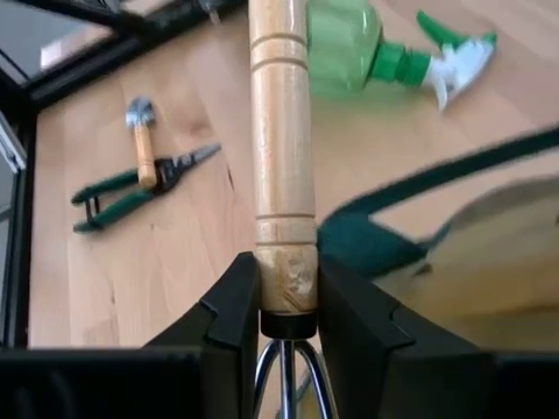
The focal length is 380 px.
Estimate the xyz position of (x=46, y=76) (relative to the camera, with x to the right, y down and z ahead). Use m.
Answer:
(-0.345, -0.197, 0.533)

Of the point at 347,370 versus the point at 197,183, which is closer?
the point at 347,370

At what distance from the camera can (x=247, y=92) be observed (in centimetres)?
41.9

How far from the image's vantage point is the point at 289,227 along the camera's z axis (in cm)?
9.9

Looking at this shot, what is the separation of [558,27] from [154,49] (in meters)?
0.460

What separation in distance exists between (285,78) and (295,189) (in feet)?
0.101

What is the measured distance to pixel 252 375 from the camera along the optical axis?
0.085 m

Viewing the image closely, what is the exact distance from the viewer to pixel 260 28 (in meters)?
0.107

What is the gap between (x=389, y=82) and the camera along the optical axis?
1.111 ft

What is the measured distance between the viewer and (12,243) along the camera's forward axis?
39.4 centimetres

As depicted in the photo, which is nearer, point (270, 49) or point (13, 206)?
point (270, 49)

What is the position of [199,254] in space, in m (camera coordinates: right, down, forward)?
(-0.070, 0.039, 0.326)

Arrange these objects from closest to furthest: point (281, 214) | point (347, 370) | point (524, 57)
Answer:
point (347, 370)
point (281, 214)
point (524, 57)

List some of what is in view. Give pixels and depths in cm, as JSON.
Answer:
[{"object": "translucent green spray bottle", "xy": [373, 52], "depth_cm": 32.1}, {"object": "hand rake", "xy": [281, 151], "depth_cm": 10.2}]

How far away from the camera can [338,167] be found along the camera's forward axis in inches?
13.11

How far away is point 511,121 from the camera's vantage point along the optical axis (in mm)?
311

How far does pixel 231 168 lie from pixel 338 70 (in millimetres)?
132

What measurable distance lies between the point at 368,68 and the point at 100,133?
326 millimetres
